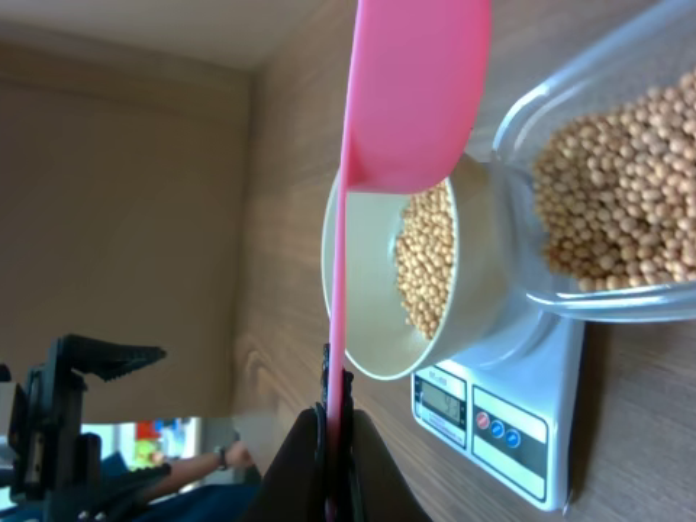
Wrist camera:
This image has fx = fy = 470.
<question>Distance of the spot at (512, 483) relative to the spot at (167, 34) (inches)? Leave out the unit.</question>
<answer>35.1</answer>
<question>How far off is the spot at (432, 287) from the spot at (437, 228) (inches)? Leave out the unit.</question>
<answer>1.6</answer>
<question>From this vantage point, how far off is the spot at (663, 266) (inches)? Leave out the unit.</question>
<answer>8.5</answer>
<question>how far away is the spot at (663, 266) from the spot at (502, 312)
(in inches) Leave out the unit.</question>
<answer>3.5</answer>
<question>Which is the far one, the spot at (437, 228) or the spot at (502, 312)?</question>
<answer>spot at (437, 228)</answer>
